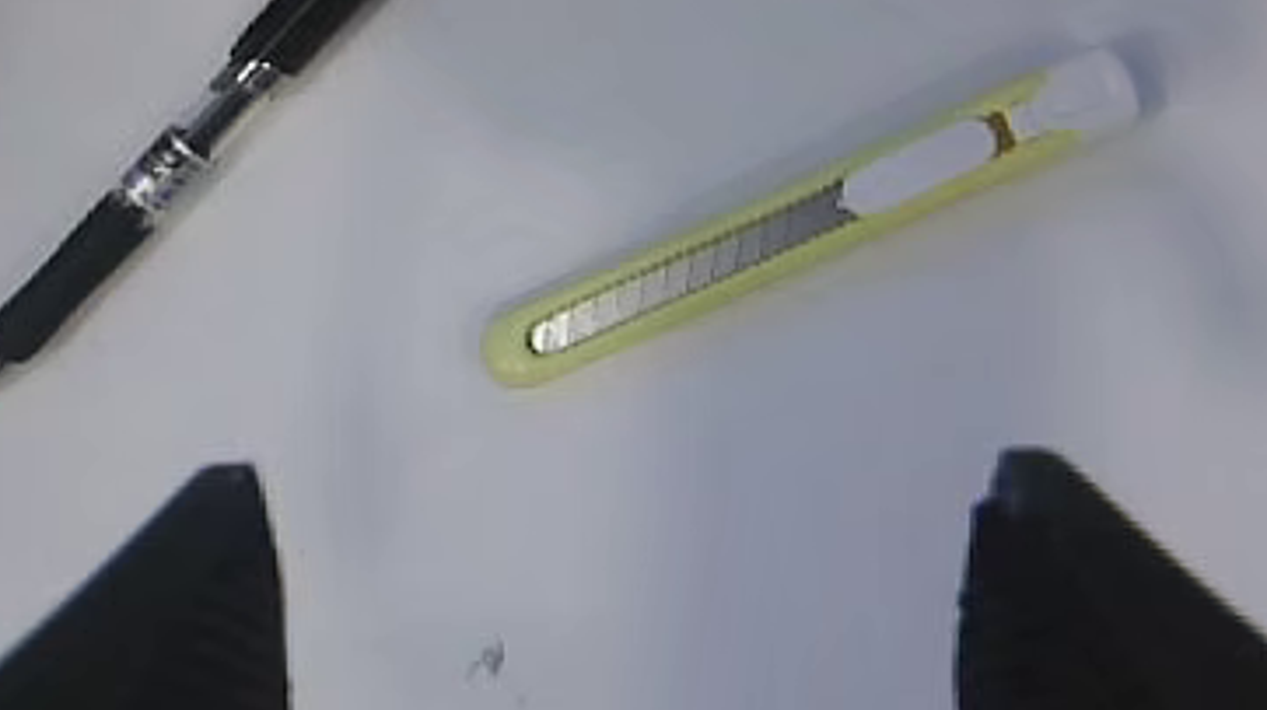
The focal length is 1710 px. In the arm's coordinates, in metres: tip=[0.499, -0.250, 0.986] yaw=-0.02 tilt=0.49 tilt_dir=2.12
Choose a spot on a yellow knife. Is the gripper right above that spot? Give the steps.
Yellow knife: at (824, 215)
Where the gripper would land: (884, 265)
Error right in the image ≈ -0.009 m
Error up in the image ≈ 0.010 m
Image right, in the arm's axes = (cos(yaw), sin(yaw)) = (cos(-0.02), sin(-0.02)) = (1.000, -0.020)
Image up, in the arm's axes = (-sin(yaw), cos(yaw)) = (0.020, 1.000)
Move = error right × image right + error up × image up = -0.009 × (1.000, -0.020) + 0.010 × (0.020, 1.000) = (-0.009, 0.010) m
New position = tip + move = (0.499, -0.250) + (-0.009, 0.010) = (0.490, -0.240) m
Distance to move = √((-0.009)² + 0.010²) = 0.013 m
Lined up (within 0.02 m)? 0.013 < 0.02, so yes
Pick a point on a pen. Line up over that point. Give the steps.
Pen: at (201, 127)
Where the gripper would land: (884, 265)
Error right in the image ≈ -0.134 m
Error up in the image ≈ 0.025 m
Image right, in the arm's axes = (cos(yaw), sin(yaw)) = (cos(-0.02), sin(-0.02)) = (1.000, -0.020)
Image up, in the arm's axes = (-sin(yaw), cos(yaw)) = (0.020, 1.000)
Move = error right × image right + error up × image up = -0.134 × (1.000, -0.020) + 0.025 × (0.020, 1.000) = (-0.134, 0.028) m
New position = tip + move = (0.499, -0.250) + (-0.134, 0.028) = (0.365, -0.222) m
Distance to move = √((-0.134)² + 0.028²) = 0.137 m
Lined up to begin with (within 0.02 m)? 0.137 ≥ 0.02, so no
